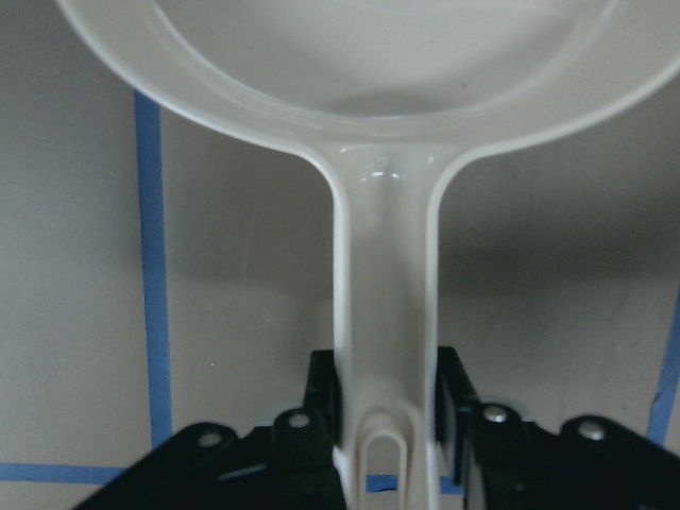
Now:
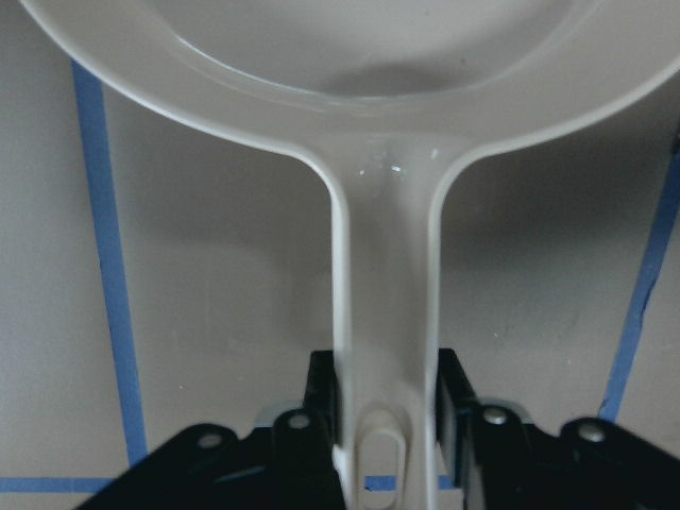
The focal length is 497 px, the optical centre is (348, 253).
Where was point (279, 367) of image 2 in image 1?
[317, 345]
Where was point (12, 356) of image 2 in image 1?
[46, 327]
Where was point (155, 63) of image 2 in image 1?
[215, 19]
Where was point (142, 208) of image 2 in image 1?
[189, 173]
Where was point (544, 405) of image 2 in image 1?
[593, 397]
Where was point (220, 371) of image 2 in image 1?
[255, 348]
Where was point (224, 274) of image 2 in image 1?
[266, 243]
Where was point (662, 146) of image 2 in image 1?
out of view
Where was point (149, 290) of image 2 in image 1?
[189, 258]
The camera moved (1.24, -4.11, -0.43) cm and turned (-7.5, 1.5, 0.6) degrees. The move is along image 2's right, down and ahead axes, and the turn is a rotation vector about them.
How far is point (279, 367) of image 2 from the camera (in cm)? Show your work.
In image 1: (317, 345)
Lens distortion: small
With the camera's turn undone = (317, 345) rotated by (7.5, -1.5, -0.6) degrees = (305, 279)
Shift in y = 279 − 367 = -88 px
Pixels from centre = 279 − 253 = 26 px
Depth = (focal length × move down − pixels from centre × move ahead) / shift = (497 × (-4.11) − 26 × (-0.43)) / (-88) = (-2042.67 − (-11.18)) / (-88) = -2031.49 / (-88) = 23.1 cm
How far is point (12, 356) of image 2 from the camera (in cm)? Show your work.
In image 1: (46, 327)
Lens distortion: small
With the camera's turn undone = (46, 327) rotated by (7.5, -1.5, -0.6) degrees = (32, 265)
Shift in y = 265 − 356 = -91 px
Pixels from centre = 265 − 253 = 12 px
Depth = (focal length × move down − pixels from centre × move ahead) / shift = (497 × (-4.11) − 12 × (-0.43)) / (-91) = (-2042.67 − (-5.16)) / (-91) = -2037.51 / (-91) = 22.4 cm
